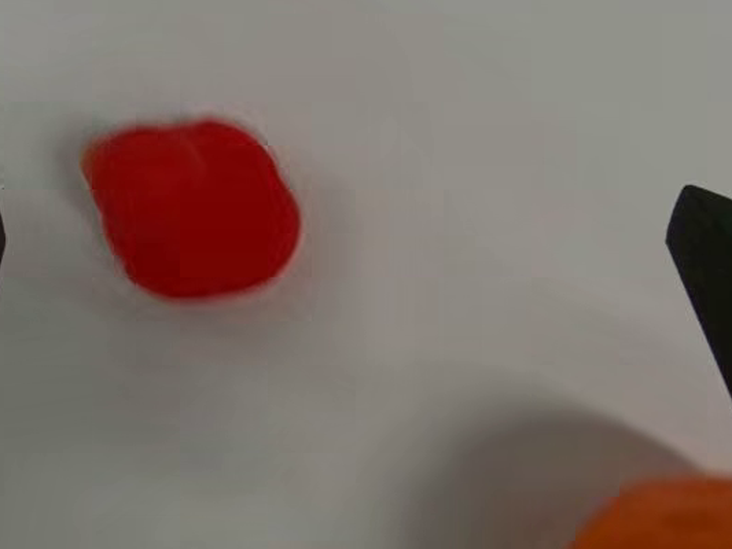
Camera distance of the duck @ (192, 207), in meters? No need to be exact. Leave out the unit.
0.21
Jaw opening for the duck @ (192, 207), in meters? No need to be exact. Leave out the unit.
0.05
